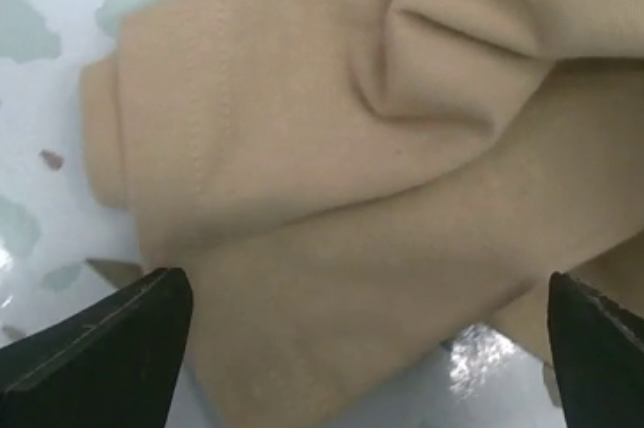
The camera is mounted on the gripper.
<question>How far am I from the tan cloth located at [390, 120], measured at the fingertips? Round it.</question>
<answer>4 cm.</answer>
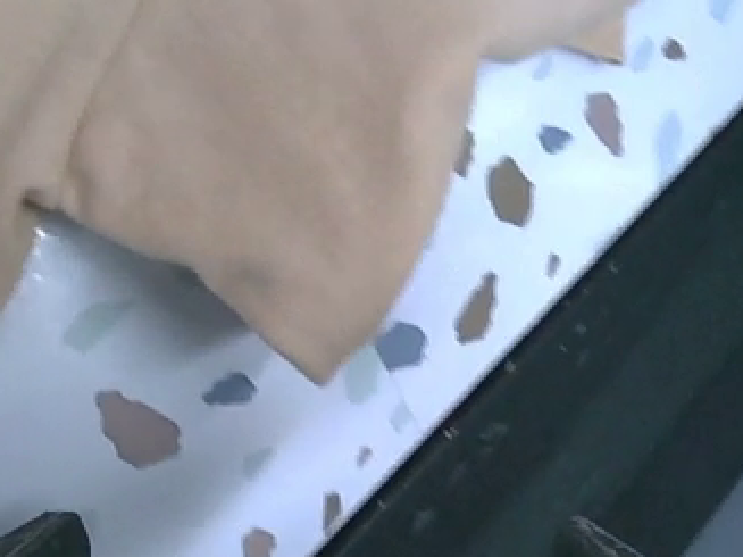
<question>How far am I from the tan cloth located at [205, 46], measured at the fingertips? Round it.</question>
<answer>9 cm.</answer>
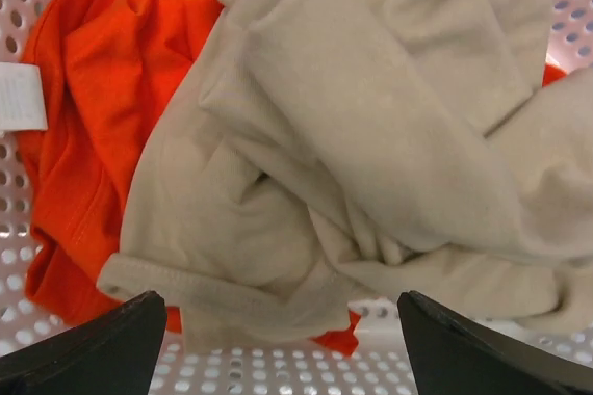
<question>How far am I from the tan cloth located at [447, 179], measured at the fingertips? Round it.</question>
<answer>7 cm.</answer>
